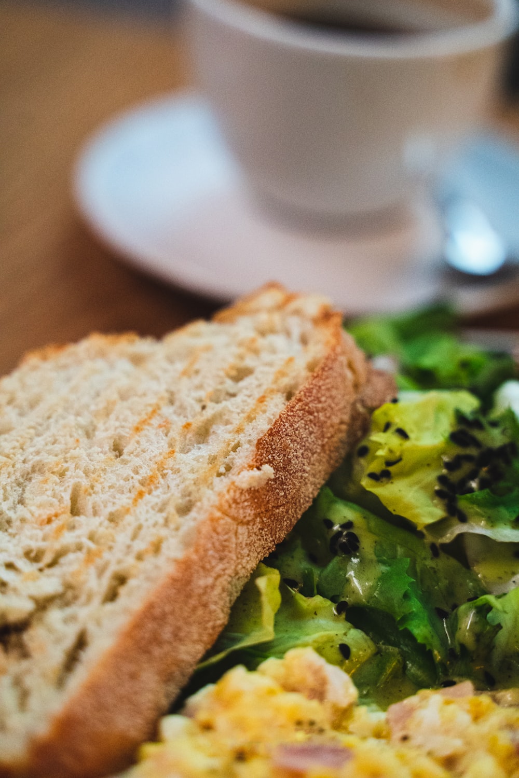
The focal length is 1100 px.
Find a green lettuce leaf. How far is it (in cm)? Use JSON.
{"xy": [411, 454], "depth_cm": 23.4}
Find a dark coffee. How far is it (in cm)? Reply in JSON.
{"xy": [347, 26], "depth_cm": 37.9}
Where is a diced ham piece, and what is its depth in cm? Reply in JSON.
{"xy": [310, 756], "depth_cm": 18.1}
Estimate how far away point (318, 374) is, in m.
0.233
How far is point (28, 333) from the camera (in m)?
0.327
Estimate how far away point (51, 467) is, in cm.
21.8
